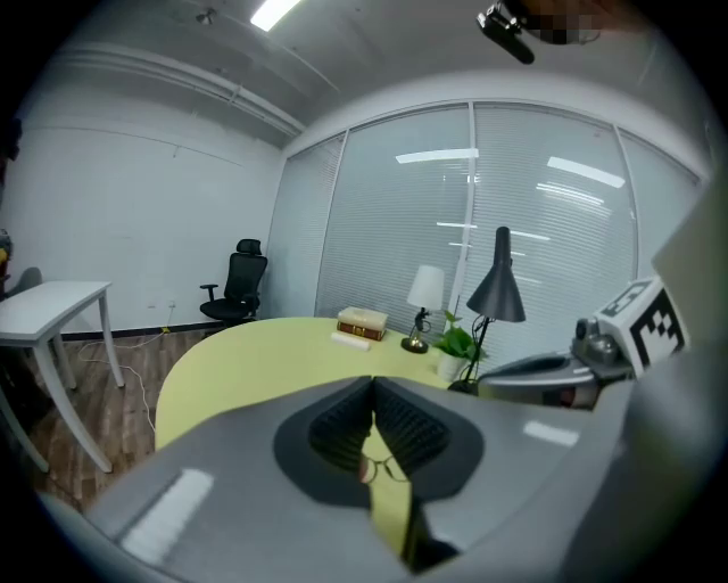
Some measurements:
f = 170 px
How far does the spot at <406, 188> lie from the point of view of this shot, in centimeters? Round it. approximately 108 centimeters
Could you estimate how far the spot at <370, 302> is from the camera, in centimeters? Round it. approximately 123 centimeters
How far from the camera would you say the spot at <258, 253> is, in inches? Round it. approximately 76 inches
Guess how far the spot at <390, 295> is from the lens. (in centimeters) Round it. approximately 115 centimeters
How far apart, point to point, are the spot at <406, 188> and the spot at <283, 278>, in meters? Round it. approximately 1.60 meters
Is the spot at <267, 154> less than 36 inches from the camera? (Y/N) N
